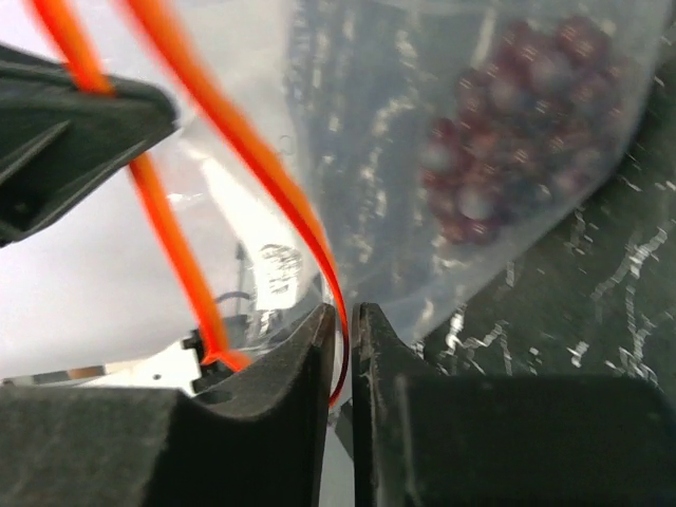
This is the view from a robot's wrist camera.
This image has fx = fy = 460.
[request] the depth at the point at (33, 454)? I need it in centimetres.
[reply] 3.1 centimetres
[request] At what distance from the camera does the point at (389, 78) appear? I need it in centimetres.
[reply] 41.3 centimetres
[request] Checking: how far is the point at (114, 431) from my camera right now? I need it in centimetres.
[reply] 3.2 centimetres
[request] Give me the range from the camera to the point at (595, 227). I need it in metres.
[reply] 0.250 metres
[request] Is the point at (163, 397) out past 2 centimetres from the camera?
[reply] yes
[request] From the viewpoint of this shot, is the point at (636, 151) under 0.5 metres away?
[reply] yes
